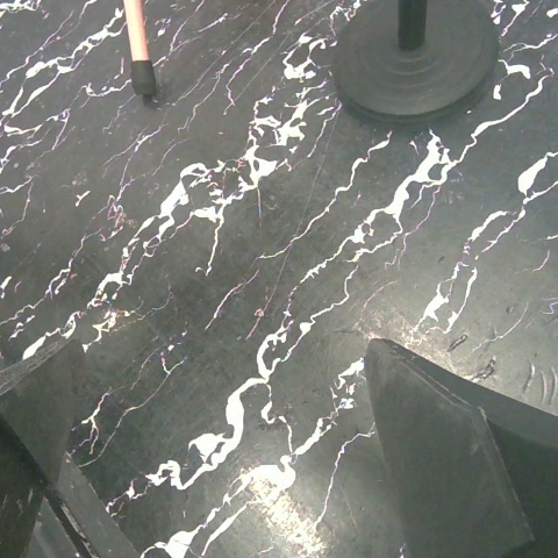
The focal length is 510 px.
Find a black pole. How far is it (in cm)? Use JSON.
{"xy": [415, 29], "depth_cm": 32.5}
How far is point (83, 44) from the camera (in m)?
0.466
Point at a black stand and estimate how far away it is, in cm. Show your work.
Pixel: (412, 70)
Edge pixels: (335, 63), (495, 63)
Apparent size = 495 - 335 = 160 px
True size ≈ 10.7 cm
Depth = focal length × true size / apparent size = 510 × 10.7 / 160 = 34.1 cm
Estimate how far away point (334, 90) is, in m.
0.370
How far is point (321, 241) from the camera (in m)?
0.338
